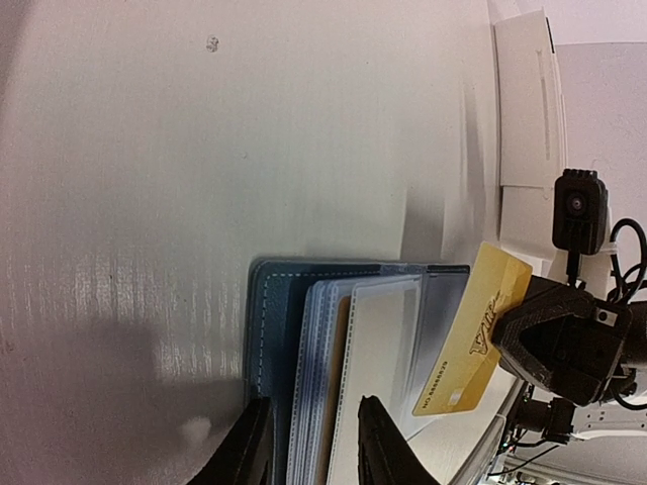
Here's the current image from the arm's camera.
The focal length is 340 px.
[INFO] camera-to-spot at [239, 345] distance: 9.4 centimeters
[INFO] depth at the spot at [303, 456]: 10.1 centimeters
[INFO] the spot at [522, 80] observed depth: 26.9 centimeters
